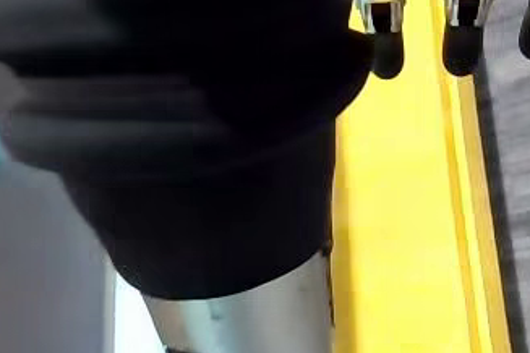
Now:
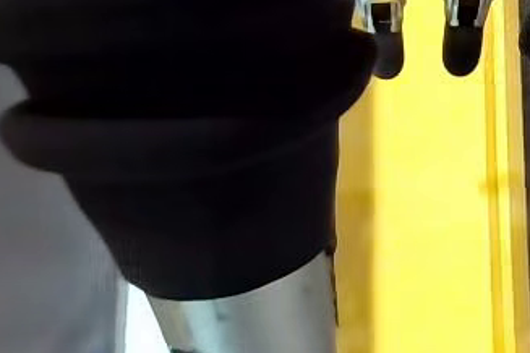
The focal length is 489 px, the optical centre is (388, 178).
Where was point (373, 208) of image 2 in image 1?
[354, 311]
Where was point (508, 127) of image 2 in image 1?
[479, 218]
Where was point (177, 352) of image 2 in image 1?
on the gripper
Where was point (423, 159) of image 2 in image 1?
[399, 260]
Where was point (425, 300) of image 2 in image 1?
out of view
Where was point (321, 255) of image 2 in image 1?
on the gripper
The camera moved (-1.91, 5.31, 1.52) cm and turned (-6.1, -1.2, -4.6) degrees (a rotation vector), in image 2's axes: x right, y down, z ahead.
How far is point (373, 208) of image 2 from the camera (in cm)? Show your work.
Match in image 1: (354, 311)
Lens distortion: small
Corrected for the turn = (354, 311) rotated by (6.1, 1.2, 4.6) degrees = (357, 254)
Disparity in y = 254 - 208 = 46 px
Pixels from centre = 254 - 178 = 76 px
Depth = (focal length · move down - pixels from centre · move ahead) / disparity = (489 · 5.31 - 76 · 1.52) / 46 = (2596.59 - 115.52) / 46 = 2481.07 / 46 = 53.9 cm
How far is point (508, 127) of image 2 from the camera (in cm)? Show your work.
Match in image 1: (479, 218)
Lens distortion: small
Corrected for the turn = (479, 218) rotated by (6.1, 1.2, 4.6) degrees = (488, 174)
Disparity in y = 174 - 127 = 47 px
Pixels from centre = 174 - 178 = -4 px
Depth = (focal length · move down - pixels from centre · move ahead) / disparity = (489 · 5.31 - (-4) · 1.52) / 47 = (2596.59 - (-6.08)) / 47 = 2602.67 / 47 = 55.4 cm
